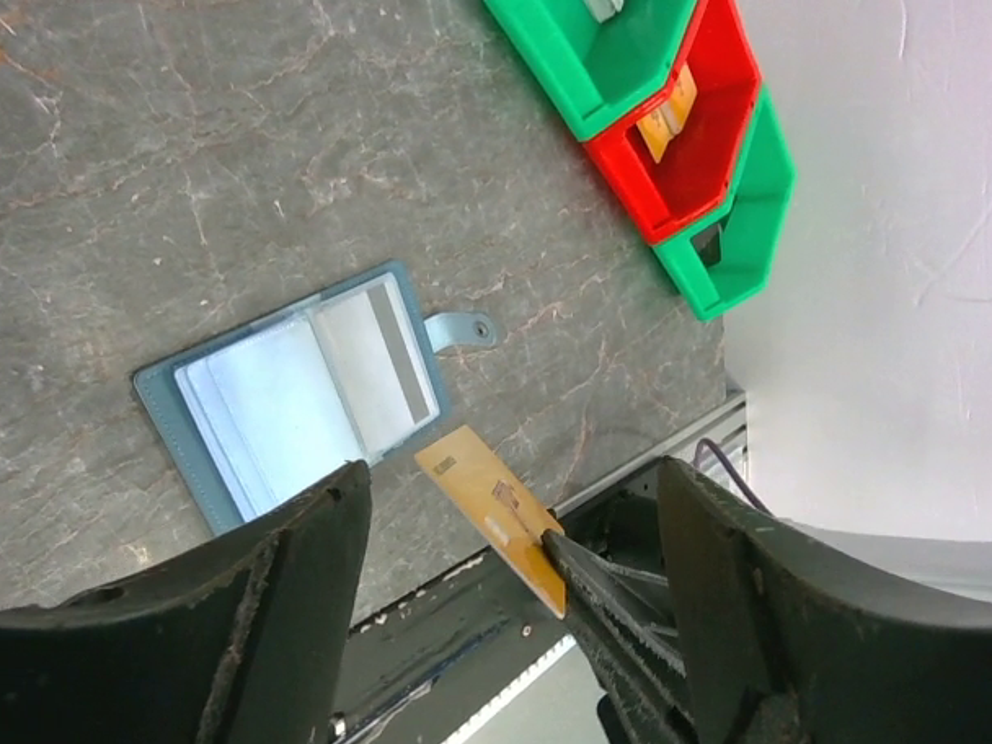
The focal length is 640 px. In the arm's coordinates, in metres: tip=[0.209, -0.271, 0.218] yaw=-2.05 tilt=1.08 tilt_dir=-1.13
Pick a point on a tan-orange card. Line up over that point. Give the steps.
Tan-orange card: at (490, 496)
Where the gripper would land: (166, 412)
Offset right in the picture ~ 0.021 m
Offset up in the picture ~ -0.013 m
Picture right, in the arm's axes = (cos(yaw), sin(yaw)) = (cos(-2.05), sin(-2.05)) = (-0.461, -0.887)
Picture up, in the arm's axes = (-sin(yaw), cos(yaw)) = (0.887, -0.461)
Move = offset right * picture right + offset up * picture up = 0.021 * (-0.461, -0.887) + (-0.013) * (0.887, -0.461) = (-0.021, -0.013) m
Target = tip + move = (0.209, -0.271) + (-0.021, -0.013) = (0.188, -0.284) m
Distance to move = sqrt((-0.021)**2 + (-0.013)**2) = 0.025 m
Lined up before the move (within 0.02 m)? 0.025 >= 0.02, so no
